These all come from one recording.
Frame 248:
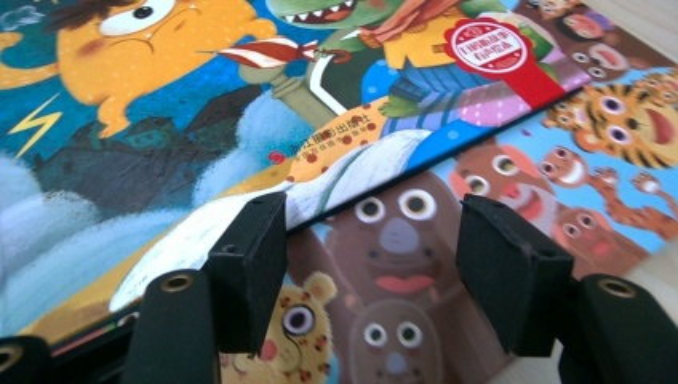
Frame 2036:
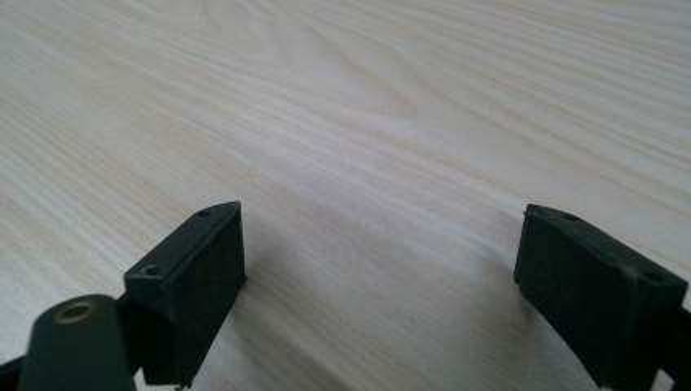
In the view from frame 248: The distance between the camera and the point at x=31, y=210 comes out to 9.2 centimetres.
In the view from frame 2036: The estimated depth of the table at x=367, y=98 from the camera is 13.6 centimetres.
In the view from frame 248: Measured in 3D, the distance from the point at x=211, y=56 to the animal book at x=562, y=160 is 13.8 centimetres.
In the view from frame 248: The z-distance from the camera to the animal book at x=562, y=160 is 12.5 centimetres.
